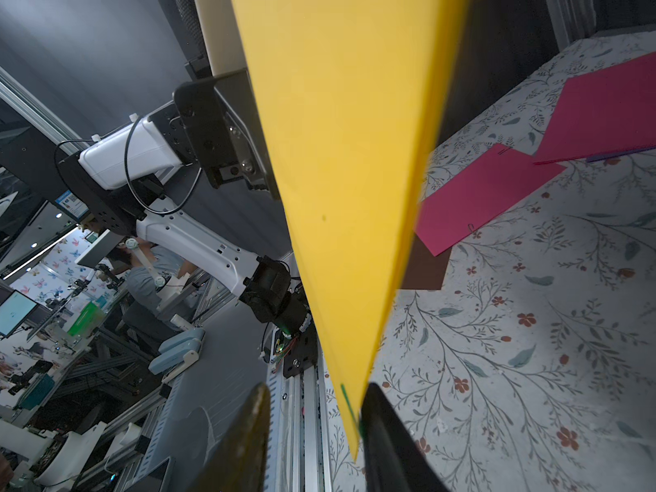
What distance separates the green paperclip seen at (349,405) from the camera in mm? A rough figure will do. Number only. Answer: 92
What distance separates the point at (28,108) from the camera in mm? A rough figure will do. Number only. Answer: 570
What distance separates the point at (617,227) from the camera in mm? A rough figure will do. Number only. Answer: 307
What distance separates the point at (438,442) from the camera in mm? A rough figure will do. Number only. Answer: 282
